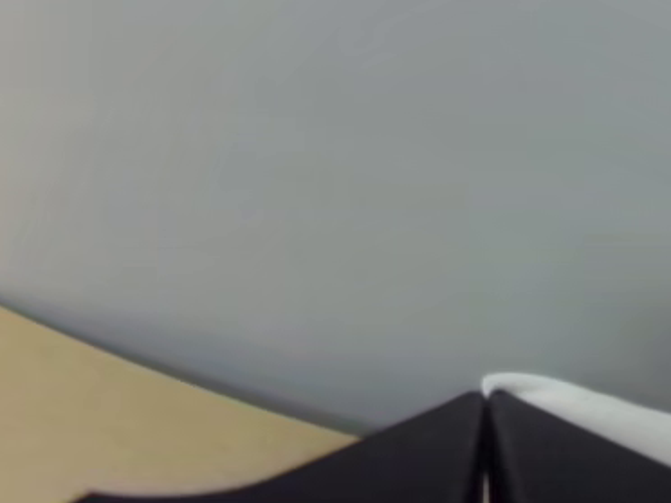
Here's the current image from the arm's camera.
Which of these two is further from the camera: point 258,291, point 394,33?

point 258,291

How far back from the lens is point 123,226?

20.9 cm

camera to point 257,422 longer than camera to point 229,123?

yes

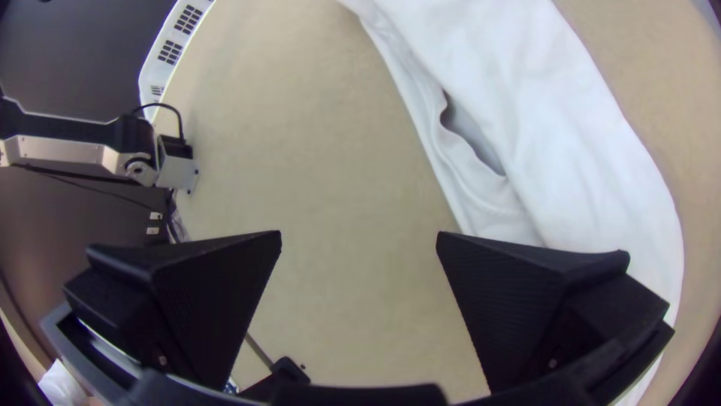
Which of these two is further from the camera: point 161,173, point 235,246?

point 161,173

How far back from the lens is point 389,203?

20.4 cm

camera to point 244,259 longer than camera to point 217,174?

no

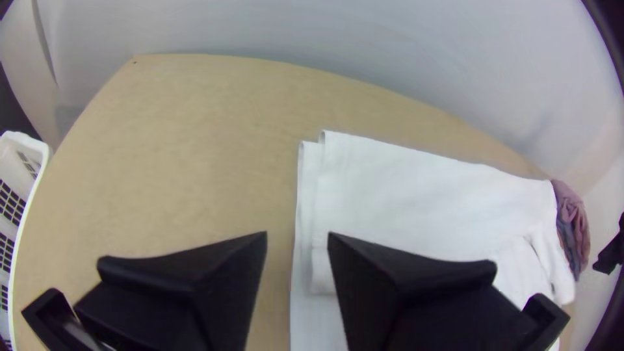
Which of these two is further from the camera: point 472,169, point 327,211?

point 472,169

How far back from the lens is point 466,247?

18.1 cm

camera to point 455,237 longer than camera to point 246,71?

no

